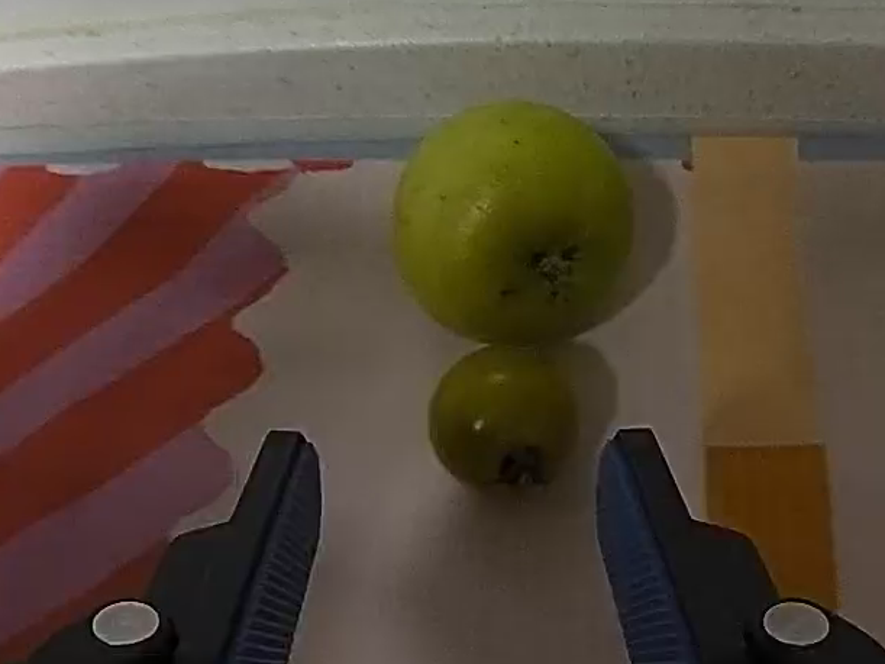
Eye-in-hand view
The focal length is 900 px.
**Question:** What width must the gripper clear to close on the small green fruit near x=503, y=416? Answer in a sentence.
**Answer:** To fit around the small green fruit near x=503, y=416, the fingers should spread 28 mm.

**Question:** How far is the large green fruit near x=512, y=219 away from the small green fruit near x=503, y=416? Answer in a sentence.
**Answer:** Taking depth into account, the large green fruit near x=512, y=219 and the small green fruit near x=503, y=416 are 36 mm apart.

